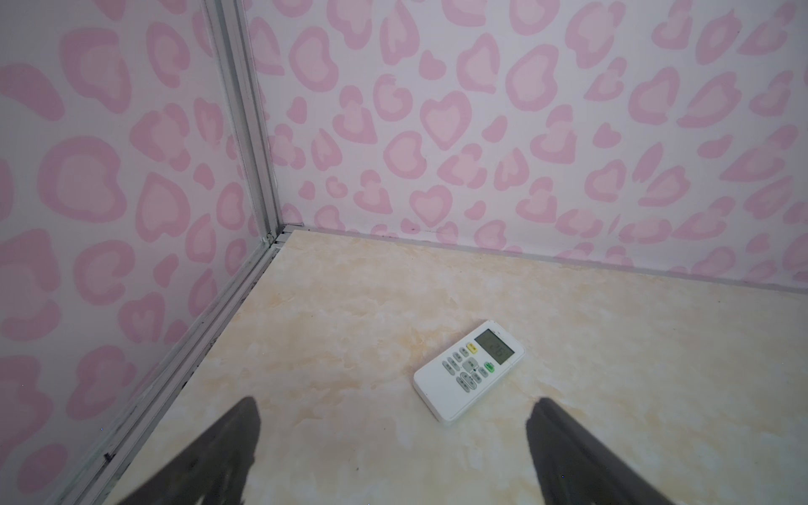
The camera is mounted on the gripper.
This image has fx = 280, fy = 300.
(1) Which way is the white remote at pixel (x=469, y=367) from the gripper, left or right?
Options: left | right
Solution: right
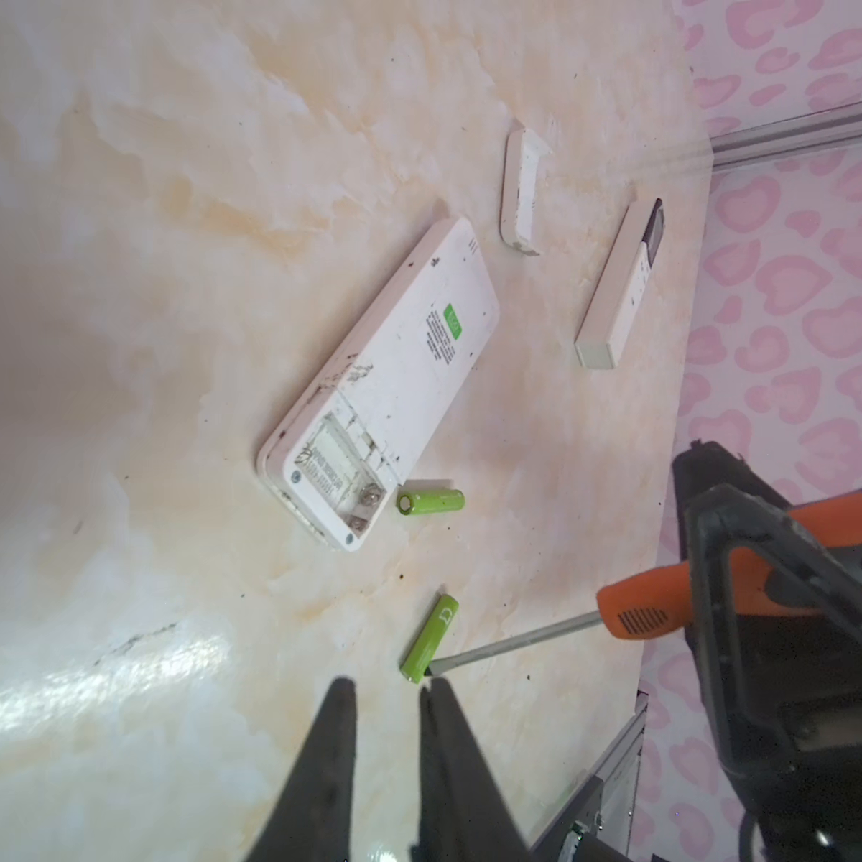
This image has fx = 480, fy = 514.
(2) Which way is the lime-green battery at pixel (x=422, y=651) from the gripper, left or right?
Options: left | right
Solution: right
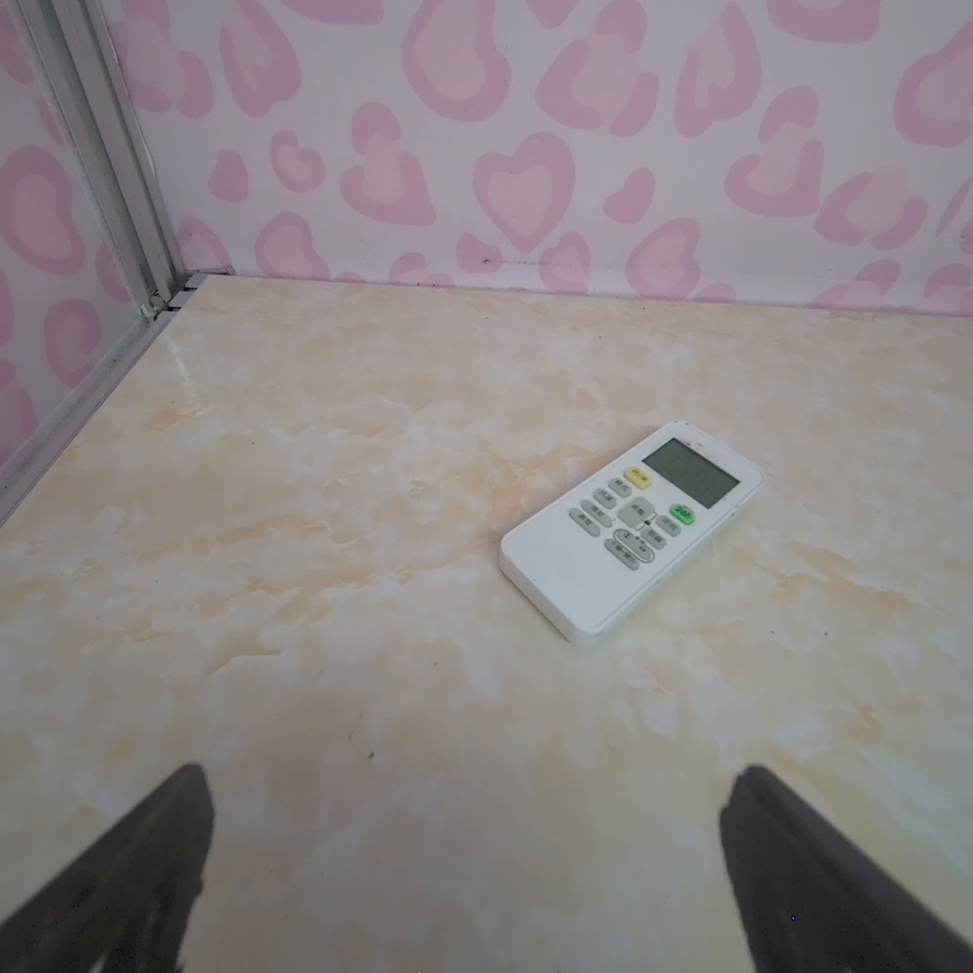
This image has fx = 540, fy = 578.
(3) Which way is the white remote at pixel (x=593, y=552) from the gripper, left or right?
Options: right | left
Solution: right
